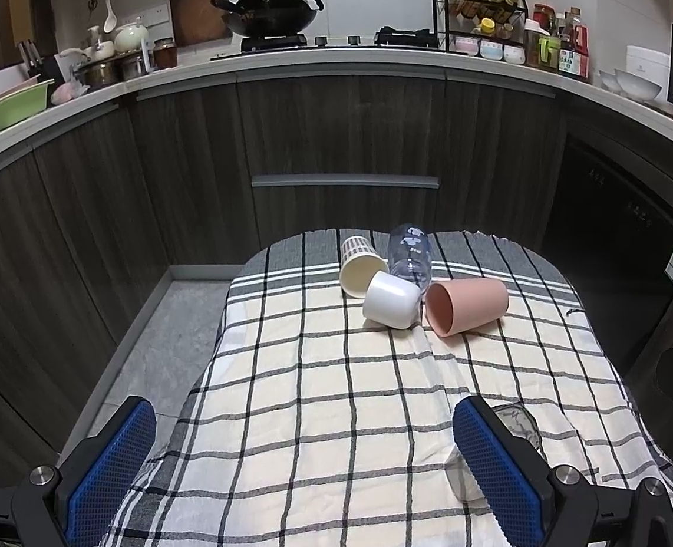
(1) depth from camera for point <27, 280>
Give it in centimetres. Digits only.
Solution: 60.0
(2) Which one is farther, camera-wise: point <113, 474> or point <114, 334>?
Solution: point <114, 334>
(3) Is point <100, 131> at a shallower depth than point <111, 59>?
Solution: yes
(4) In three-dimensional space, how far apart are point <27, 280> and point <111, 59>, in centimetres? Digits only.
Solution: 115.3
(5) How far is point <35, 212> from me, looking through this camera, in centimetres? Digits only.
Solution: 61.7
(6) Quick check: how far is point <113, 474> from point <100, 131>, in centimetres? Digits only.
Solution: 110.4
